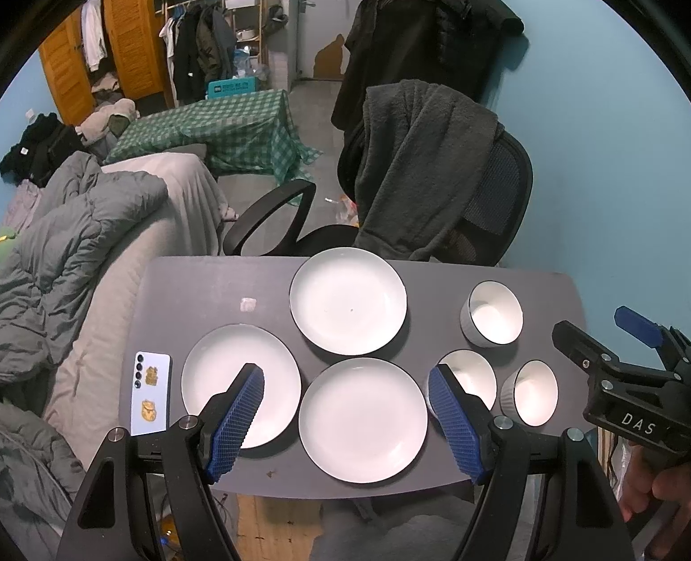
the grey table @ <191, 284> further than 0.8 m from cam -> No
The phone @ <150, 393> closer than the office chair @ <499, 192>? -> Yes
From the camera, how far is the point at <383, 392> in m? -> 0.360 m
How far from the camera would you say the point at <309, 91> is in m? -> 2.029 m
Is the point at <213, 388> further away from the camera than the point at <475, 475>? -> Yes
